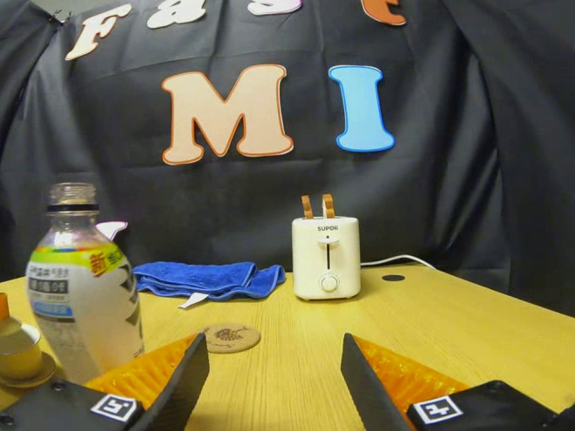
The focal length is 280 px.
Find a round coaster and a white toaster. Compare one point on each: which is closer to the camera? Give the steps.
Round coaster: at (231, 337), depth ~ 35.1 cm
White toaster: at (326, 256), depth ~ 49.5 cm
Depths: 35.1 < 49.5
Closer: round coaster
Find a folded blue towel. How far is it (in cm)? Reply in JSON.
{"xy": [206, 279], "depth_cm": 59.4}
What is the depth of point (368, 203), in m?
0.737
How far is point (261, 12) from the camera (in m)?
0.708
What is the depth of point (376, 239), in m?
0.748
